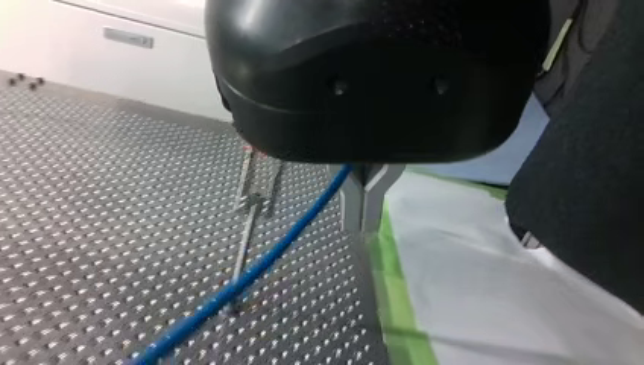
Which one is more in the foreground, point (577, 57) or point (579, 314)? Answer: point (579, 314)
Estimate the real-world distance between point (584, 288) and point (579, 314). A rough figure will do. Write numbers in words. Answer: eight centimetres
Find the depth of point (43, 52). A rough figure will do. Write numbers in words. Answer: one hundred sixteen centimetres
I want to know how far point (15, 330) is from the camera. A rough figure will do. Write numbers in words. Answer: thirty-five centimetres
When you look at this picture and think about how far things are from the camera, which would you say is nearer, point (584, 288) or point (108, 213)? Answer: point (108, 213)
